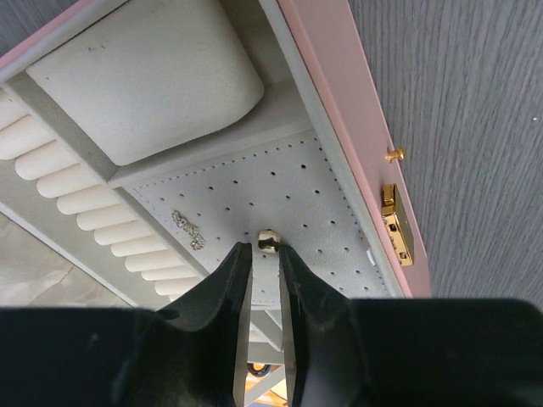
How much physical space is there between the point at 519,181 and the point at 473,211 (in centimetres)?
3.1

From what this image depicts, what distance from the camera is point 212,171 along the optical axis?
4.84 inches

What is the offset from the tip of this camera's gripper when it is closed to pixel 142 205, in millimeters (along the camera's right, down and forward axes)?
(-56, -18, 3)

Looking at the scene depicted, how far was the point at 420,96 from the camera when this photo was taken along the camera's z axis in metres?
0.160

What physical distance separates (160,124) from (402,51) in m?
0.110

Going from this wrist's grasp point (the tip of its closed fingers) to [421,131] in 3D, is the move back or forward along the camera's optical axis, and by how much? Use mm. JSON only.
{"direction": "forward", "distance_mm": 24}

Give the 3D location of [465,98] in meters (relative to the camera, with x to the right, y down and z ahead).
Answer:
(0.091, -0.050, 0.156)

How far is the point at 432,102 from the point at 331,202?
87 millimetres

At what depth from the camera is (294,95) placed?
0.337 feet

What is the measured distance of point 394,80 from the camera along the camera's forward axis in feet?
0.518

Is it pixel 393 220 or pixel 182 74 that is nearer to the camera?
pixel 182 74

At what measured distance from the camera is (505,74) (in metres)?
0.144

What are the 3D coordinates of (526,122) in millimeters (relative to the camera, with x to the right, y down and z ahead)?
(122, -40, 158)

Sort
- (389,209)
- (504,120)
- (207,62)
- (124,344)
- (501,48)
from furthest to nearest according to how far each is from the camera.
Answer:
(504,120) > (501,48) > (389,209) > (207,62) > (124,344)

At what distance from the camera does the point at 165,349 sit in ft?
0.116

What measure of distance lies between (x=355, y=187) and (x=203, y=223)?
74 mm

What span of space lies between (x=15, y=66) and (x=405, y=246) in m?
0.145

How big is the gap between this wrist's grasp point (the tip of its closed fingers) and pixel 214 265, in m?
0.041

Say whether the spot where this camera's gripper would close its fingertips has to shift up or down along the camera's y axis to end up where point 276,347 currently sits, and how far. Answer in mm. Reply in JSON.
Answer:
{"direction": "down", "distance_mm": 82}

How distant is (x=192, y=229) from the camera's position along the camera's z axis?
0.501 feet

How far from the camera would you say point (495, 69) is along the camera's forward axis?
0.473ft

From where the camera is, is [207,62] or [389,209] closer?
[207,62]

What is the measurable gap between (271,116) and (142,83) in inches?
1.59

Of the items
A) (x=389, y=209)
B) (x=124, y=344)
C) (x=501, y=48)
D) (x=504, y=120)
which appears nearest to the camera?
(x=124, y=344)

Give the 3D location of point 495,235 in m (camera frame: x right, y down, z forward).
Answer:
(0.145, 0.020, 0.215)

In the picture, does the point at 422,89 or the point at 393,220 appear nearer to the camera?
the point at 393,220

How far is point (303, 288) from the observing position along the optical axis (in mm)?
88
